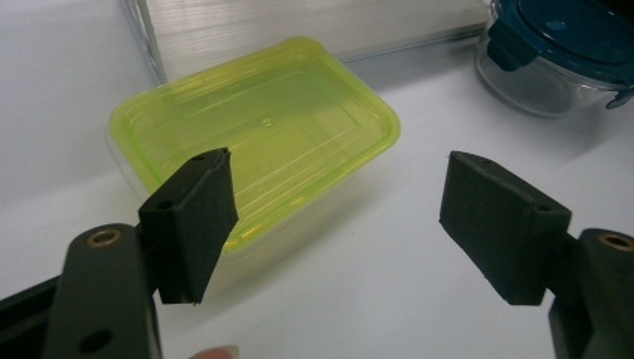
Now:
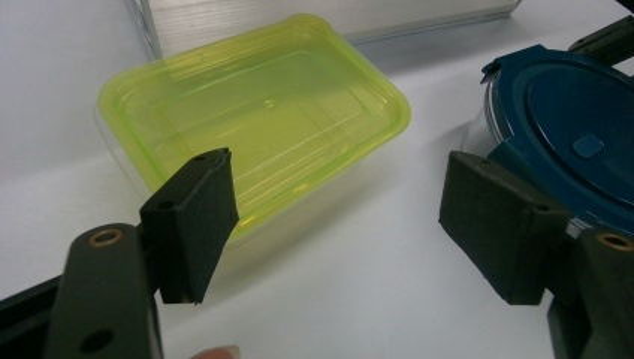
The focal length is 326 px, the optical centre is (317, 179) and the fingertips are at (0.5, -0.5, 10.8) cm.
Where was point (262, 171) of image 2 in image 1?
[262, 185]
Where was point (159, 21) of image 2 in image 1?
[163, 46]
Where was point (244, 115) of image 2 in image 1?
[244, 133]
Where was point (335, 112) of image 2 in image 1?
[330, 128]
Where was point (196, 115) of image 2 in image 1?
[199, 135]
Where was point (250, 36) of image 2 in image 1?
[248, 59]
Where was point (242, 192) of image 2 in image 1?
[244, 205]
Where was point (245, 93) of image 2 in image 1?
[245, 112]
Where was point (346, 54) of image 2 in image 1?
[338, 73]
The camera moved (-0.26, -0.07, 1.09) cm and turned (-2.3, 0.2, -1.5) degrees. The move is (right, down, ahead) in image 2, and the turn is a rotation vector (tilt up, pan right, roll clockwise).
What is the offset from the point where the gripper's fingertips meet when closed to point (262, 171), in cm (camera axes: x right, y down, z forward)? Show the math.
In image 1: (262, 185)
Lens distortion: small
Without the rotation = (262, 185) rotated by (2.3, -0.2, 1.5) degrees = (261, 170)
Parallax in x = 261 − 262 = -1 px, too small to triangulate
Depth by eye ≈ 16.0 cm
Right of the camera = (x − centre x) × depth / focal length = (262 − 317) × 16.0 / 326 = -2.7 cm
Down from the camera = (y − centre y) × depth / focal length = (171 − 179) × 16.0 / 326 = -0.4 cm
From the fingertips = (right, down, depth) − fingertips = (-2.7, -0.4, 16.0) − (0.5, -0.5, 10.8) = (-3.2, 0.1, 5.2) cm
Between the fingers? no
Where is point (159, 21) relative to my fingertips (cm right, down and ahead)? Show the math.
In image 1: (163, 46)
Lens distortion: small
Without the rotation = (163, 46) rotated by (2.3, -0.2, 1.5) degrees = (163, 26)
Parallax in y = 26 − 21 = 5 px, too small to triangulate
Depth by eye ≈ 24.5 cm
Right of the camera ≈ -12.0 cm
Down from the camera ≈ -12.0 cm
From the fingertips = (right, down, depth) − fingertips = (-12.0, -12.0, 24.5) − (0.5, -0.5, 10.8) = (-12.5, -11.5, 13.7) cm
Between the fingers? no
